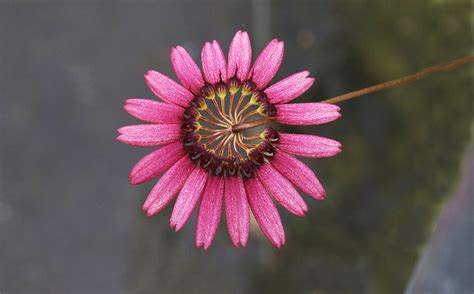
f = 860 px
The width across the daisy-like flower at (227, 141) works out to 5cm.
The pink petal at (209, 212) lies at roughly 19cm from the camera.
